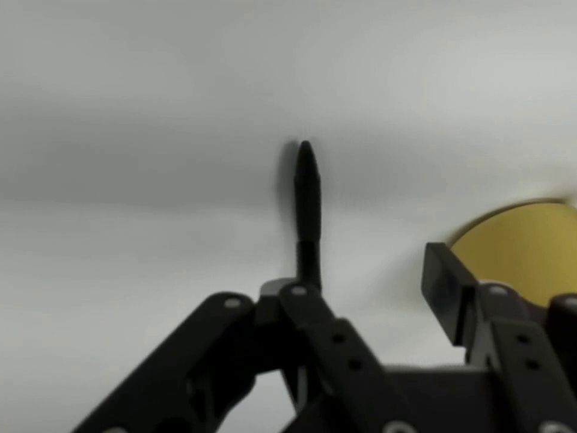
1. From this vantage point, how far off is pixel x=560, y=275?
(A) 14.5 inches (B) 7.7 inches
B
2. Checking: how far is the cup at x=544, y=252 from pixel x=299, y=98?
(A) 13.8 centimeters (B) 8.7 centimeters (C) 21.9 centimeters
A
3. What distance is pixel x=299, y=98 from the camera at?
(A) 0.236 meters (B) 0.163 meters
B
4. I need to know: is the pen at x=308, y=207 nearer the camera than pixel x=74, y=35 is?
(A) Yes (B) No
B
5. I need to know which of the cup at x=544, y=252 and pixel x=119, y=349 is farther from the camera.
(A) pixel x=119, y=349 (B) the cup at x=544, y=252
A
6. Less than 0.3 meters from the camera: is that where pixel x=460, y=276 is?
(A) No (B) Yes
B
